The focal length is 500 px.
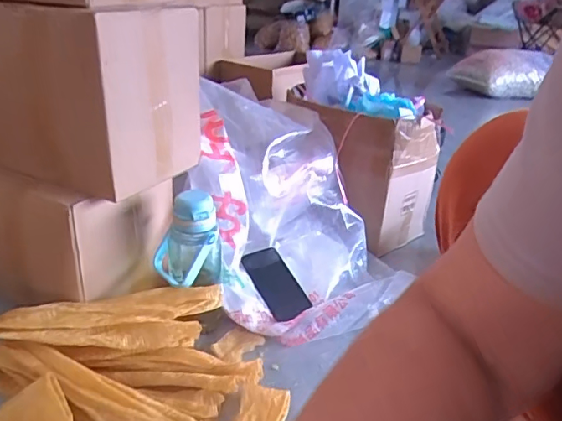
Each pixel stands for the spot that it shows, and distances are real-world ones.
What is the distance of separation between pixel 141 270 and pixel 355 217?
0.462 m

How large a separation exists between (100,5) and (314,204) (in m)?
0.545

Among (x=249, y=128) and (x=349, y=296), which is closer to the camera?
(x=349, y=296)

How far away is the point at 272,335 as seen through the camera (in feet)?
2.820

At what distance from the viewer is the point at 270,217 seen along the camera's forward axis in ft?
3.287

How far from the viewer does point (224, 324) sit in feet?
2.893

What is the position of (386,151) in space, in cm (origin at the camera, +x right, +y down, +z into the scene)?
(22.4, -12.5, 106.4)

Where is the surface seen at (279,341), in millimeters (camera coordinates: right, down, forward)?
(-3, 225, 859)

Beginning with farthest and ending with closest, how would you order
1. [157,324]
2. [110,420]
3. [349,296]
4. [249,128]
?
[249,128]
[349,296]
[157,324]
[110,420]

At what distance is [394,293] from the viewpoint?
0.938 m

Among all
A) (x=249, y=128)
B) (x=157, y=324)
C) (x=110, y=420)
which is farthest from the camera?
(x=249, y=128)

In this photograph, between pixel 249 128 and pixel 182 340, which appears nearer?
pixel 182 340

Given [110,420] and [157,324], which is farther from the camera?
[157,324]

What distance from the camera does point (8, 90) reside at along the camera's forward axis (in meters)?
0.800

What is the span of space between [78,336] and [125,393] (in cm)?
11.4

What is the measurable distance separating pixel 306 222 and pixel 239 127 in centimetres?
25.6

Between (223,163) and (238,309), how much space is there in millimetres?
264

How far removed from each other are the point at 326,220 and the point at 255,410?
1.489 feet

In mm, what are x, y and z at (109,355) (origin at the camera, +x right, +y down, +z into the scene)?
(-258, 217, 756)

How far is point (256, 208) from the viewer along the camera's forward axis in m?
0.961

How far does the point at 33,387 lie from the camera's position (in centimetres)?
68.1

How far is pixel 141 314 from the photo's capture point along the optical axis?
767 mm

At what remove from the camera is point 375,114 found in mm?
1056
